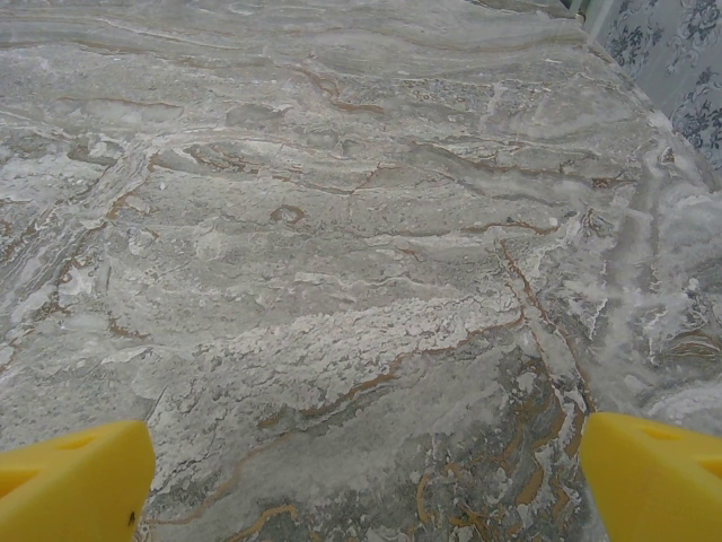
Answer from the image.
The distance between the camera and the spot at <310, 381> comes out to 6.1 inches.
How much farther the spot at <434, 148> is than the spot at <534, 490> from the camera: 3.9 inches.
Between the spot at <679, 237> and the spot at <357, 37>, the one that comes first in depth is the spot at <679, 237>.
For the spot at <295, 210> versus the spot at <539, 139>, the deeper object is the spot at <539, 139>.
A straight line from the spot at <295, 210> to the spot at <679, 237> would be 7.2 inches long.
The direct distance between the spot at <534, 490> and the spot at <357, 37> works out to 11.4 inches.
